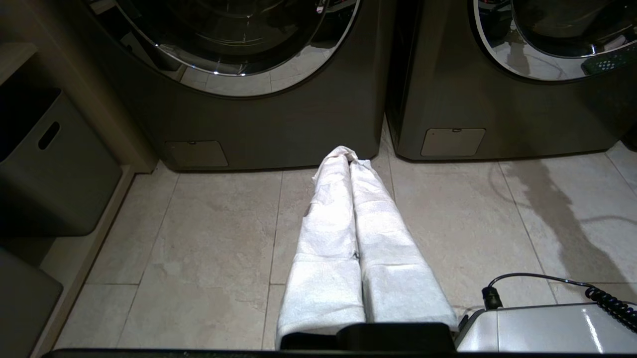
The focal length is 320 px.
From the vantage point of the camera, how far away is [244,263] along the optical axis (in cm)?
86.1

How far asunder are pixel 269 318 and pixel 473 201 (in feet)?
2.098

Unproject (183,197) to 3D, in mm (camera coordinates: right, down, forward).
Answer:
(-428, 43, 1013)

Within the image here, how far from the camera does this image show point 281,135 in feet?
3.000

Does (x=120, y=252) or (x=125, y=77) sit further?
(x=120, y=252)

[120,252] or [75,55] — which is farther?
[120,252]

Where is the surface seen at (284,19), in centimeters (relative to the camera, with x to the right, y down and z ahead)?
(-7.4, -34.5, 67.5)

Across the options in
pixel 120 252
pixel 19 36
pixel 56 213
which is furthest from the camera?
pixel 120 252

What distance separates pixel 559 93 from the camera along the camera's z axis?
78.8 centimetres

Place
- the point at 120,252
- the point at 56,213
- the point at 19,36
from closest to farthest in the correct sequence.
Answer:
1. the point at 19,36
2. the point at 56,213
3. the point at 120,252

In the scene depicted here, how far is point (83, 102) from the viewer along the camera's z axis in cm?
81.3

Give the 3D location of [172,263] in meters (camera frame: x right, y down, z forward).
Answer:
(-0.400, 0.219, 0.874)

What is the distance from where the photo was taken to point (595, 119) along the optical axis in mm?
857

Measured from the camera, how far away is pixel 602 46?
703 millimetres

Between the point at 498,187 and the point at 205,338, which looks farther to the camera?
the point at 498,187

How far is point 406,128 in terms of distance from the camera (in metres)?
0.929

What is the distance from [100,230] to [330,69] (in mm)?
776

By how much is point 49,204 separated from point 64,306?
263mm

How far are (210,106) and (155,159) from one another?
1.256ft

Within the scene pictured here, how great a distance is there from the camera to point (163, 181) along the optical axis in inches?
41.56

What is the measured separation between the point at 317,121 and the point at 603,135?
2.692 ft

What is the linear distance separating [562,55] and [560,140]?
319 millimetres

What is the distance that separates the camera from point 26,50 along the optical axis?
0.688 meters
